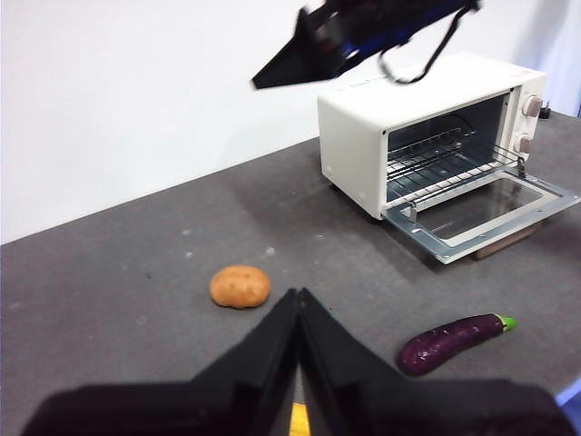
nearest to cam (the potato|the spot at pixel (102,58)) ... the potato
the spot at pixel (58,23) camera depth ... 0.71 m
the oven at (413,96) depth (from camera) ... 0.69 m
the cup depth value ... no cup visible
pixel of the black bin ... not found
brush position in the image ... can't see any brush
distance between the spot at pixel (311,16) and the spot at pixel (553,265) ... 0.51 m
